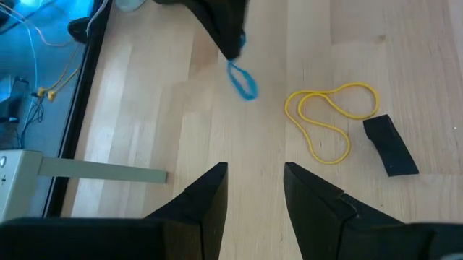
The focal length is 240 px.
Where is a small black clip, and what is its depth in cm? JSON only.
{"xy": [391, 144], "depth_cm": 17.9}
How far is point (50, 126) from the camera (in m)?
0.468
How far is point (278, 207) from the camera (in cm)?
22.5
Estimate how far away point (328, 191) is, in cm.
7.5
